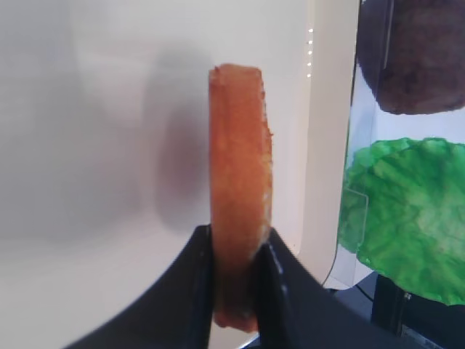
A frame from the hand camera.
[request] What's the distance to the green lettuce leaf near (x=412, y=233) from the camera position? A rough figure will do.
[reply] 26 centimeters
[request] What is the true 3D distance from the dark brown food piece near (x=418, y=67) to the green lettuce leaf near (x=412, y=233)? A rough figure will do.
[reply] 12 centimeters
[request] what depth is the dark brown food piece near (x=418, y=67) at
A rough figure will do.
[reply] 20 centimeters
